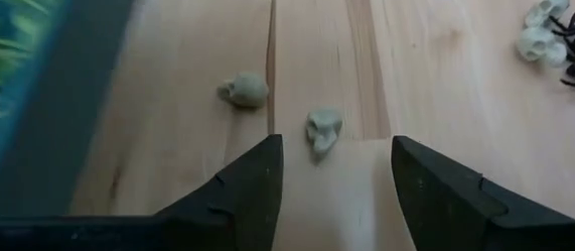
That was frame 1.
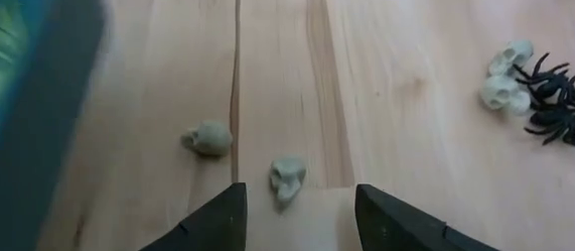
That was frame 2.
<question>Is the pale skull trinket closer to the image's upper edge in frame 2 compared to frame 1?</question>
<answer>no</answer>
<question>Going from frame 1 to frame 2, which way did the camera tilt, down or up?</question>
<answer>up</answer>
